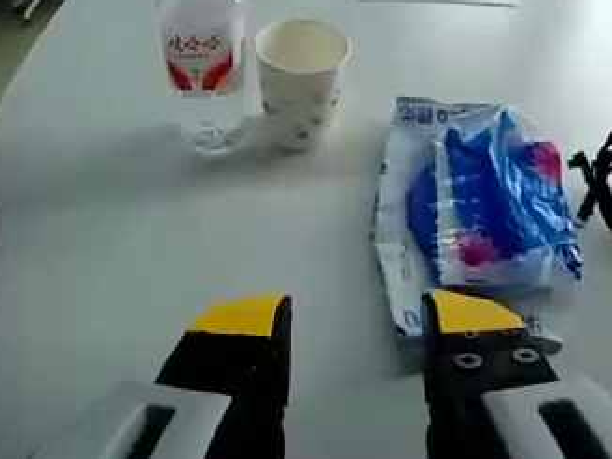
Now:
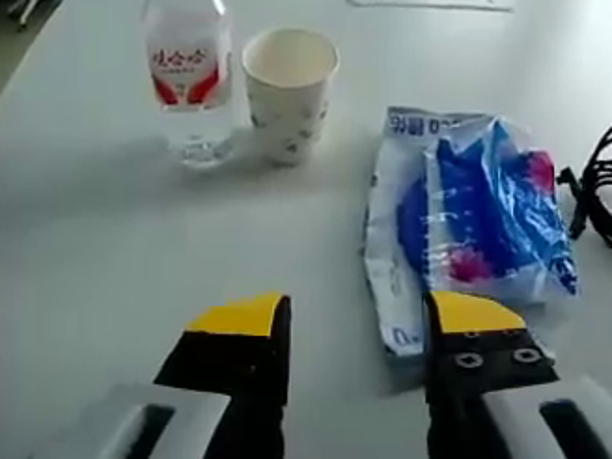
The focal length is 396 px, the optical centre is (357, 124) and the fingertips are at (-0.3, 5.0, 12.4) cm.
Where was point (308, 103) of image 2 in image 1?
[320, 90]
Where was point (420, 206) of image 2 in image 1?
[429, 193]
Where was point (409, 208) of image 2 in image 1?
[418, 194]
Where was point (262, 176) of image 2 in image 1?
[272, 163]
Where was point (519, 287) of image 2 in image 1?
[527, 271]
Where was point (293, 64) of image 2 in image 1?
[305, 52]
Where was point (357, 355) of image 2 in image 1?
[366, 341]
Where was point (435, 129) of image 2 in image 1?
[443, 119]
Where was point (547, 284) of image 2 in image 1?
[554, 268]
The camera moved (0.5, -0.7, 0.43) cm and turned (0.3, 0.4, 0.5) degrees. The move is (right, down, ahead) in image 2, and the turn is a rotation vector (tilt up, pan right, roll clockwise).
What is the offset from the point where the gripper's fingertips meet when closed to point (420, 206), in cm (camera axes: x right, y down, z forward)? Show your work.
Match in image 1: (429, 193)
Lens distortion: small
Without the rotation = (429, 193) rotated by (-0.3, -0.4, -0.5) degrees = (427, 194)
Disparity in y = 194 - 206 = -12 px
Pixels from centre = 194 - 124 = 70 px
Depth = (focal length * move down - pixels from centre * move ahead) / disparity = (396 * (-0.7) - 70 * 0.43) / (-12) = (-277.2 - 30.1) / (-12) = -307.3 / (-12) = 25.6 cm
Right of the camera: about 4.2 cm
Down from the camera: about 5.4 cm
From the fingertips = (right, down, depth) - fingertips = (4.2, 5.4, 25.6) - (-0.3, 5.0, 12.4) = (4.5, 0.4, 13.2) cm
Would closing now pinch that exact spot? no
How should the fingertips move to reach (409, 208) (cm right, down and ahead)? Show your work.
Match in image 1: (418, 194)
Lens distortion: small
Without the rotation = (418, 194) rotated by (-0.3, -0.4, -0.5) degrees = (416, 196)
Disparity in y = 196 - 208 = -12 px
Pixels from centre = 196 - 124 = 72 px
Depth = (focal length * move down - pixels from centre * move ahead) / disparity = (396 * (-0.7) - 72 * 0.43) / (-12) = (-277.2 - 30.96) / (-12) = -308.16 / (-12) = 25.7 cm
Right of the camera: about 3.5 cm
Down from the camera: about 5.6 cm
From the fingertips = (right, down, depth) - fingertips = (3.5, 5.6, 25.7) - (-0.3, 5.0, 12.4) = (3.8, 0.6, 13.3) cm
Would closing now pinch that exact spot? no
